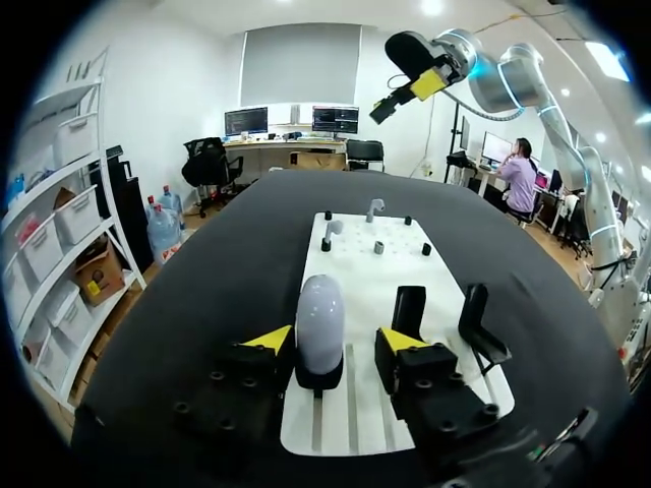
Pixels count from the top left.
Of the two, the desk at (281, 143) and the office chair at (208, 160), which is closest to the camera?
Answer:
the office chair
What's the depth to point (318, 209), in centimeters?
Answer:
35.8cm
Point (282, 202) further away than point (213, 254)? Return a boolean.
Answer:
true
I need the actual distance from the desk at (281, 143) to the office chair at (208, 160), not the on-screen one. Report lengths in centimeters.
Answer:
79.2cm
How far off is point (413, 224) from whoever took this picture, in centimeters?
Answer:
31.5cm
By what amount is point (438, 154) deeper than point (348, 338), in centimeters?
Answer:
240.8cm
Tell me the distance from the viewpoint to point (497, 130). Report lengths in centimeters.
Answer:
208.9cm
